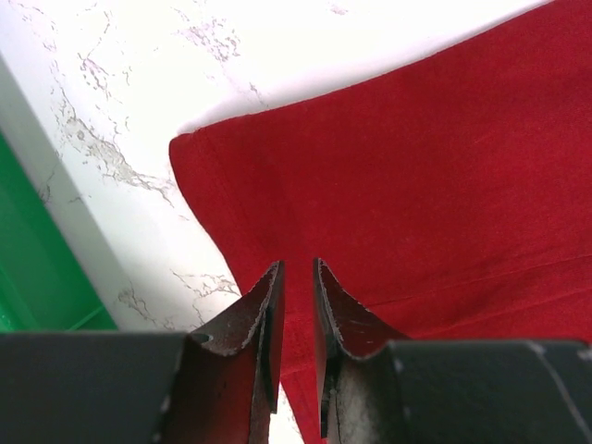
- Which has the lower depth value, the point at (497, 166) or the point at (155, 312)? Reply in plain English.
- It's the point at (497, 166).
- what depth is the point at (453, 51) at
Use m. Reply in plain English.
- Estimated at 0.152 m.
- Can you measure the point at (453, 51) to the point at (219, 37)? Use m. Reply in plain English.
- I get 0.103 m.
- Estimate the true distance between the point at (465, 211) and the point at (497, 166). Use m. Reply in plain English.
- Best guess: 0.024 m.
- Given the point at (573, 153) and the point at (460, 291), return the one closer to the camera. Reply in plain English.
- That's the point at (573, 153).
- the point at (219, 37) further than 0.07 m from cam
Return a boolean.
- true
